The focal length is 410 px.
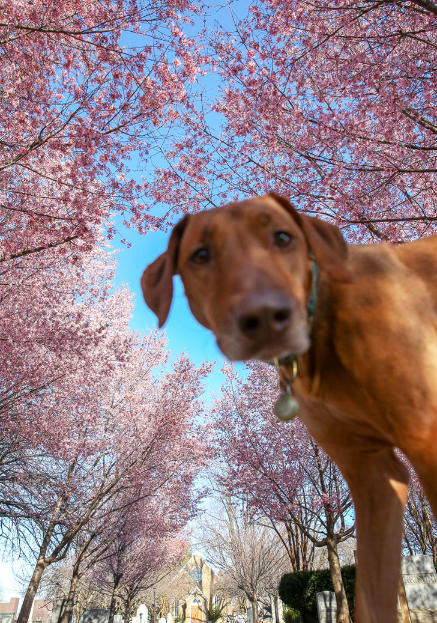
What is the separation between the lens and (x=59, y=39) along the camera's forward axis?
7.07 meters

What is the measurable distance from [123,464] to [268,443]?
590cm

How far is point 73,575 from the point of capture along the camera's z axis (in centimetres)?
1545

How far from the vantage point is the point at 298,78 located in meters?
8.26

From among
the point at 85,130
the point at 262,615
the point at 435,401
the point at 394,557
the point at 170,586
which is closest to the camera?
the point at 435,401

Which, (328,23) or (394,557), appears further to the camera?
(328,23)

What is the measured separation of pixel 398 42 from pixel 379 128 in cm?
170

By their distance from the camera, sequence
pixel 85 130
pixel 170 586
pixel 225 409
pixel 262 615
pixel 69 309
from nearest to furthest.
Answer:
pixel 85 130 < pixel 69 309 < pixel 225 409 < pixel 262 615 < pixel 170 586

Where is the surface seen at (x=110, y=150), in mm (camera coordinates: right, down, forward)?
(-2157, -3203, 8203)

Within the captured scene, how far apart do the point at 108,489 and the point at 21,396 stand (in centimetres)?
495

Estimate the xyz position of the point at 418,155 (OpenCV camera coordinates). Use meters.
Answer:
(3.90, -3.04, 8.05)

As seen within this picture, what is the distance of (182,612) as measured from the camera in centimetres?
5384

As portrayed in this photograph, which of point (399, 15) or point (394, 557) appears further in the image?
point (399, 15)

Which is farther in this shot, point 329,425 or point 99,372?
point 99,372

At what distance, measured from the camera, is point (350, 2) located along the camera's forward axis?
6754mm

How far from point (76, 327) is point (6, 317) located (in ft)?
7.44

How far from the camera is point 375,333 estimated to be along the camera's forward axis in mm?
1465

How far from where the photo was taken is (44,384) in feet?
39.0

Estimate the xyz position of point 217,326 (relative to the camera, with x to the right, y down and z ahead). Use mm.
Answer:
(-3, 52, 1424)

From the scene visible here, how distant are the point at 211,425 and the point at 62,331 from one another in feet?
34.2

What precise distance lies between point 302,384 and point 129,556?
2801cm

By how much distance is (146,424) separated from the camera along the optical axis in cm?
1736

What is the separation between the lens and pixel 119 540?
2062 centimetres
